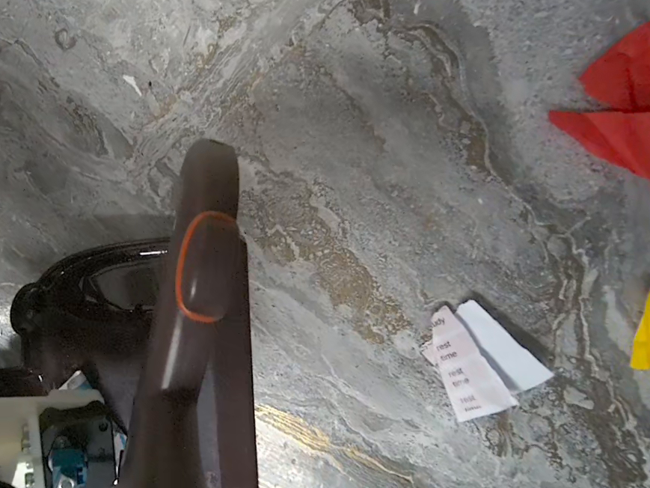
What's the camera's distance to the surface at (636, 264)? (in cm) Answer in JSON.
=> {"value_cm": 33.1}
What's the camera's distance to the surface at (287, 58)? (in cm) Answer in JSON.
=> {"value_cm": 30.8}
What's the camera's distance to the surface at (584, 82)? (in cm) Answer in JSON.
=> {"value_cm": 32.0}
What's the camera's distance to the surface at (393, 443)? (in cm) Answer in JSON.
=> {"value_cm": 32.0}
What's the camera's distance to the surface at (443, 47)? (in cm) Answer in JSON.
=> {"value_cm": 31.7}
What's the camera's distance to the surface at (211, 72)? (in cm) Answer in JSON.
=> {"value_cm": 30.4}
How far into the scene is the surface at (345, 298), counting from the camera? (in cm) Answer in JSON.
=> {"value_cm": 31.5}
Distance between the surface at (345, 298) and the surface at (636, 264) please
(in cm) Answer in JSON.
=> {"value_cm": 14.5}
